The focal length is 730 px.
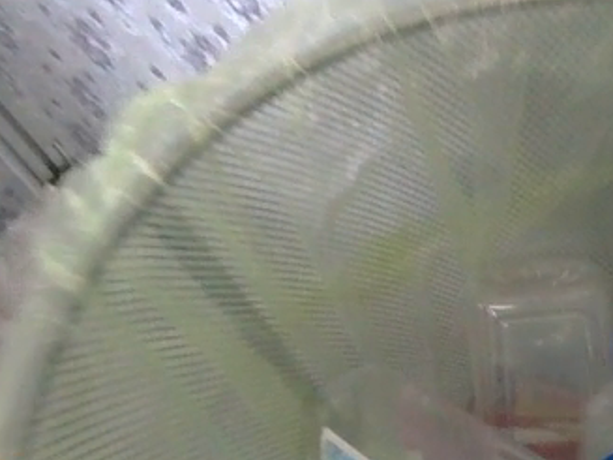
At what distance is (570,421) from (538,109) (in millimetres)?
138

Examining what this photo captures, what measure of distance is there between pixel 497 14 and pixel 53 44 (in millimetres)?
439

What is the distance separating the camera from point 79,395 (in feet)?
0.69

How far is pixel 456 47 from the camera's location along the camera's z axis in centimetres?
24.5

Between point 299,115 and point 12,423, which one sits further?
point 299,115

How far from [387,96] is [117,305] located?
0.372ft

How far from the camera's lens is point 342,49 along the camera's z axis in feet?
0.80

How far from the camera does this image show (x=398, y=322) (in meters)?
0.32

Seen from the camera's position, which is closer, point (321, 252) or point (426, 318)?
point (321, 252)

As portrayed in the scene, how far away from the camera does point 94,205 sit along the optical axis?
0.23 metres

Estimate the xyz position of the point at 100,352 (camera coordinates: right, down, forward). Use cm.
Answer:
(-6.0, 3.6, 22.1)

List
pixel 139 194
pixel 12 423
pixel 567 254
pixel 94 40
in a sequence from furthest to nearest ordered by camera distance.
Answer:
pixel 94 40 > pixel 567 254 > pixel 139 194 > pixel 12 423

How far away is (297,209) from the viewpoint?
26.9 centimetres

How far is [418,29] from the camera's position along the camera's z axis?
0.795 feet

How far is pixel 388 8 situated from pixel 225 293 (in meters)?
0.11

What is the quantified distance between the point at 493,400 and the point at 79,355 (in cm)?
18.0

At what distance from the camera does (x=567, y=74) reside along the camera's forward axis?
243 millimetres

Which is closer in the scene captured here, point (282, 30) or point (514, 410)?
point (282, 30)

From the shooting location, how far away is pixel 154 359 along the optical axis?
23.9 centimetres

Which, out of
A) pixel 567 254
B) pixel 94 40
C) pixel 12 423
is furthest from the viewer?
pixel 94 40

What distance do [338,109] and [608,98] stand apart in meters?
0.09

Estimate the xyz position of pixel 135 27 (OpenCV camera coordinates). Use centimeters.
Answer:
(-11.3, -13.5, 49.8)

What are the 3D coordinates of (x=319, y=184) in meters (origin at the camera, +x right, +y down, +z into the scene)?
(0.005, -0.016, 0.269)
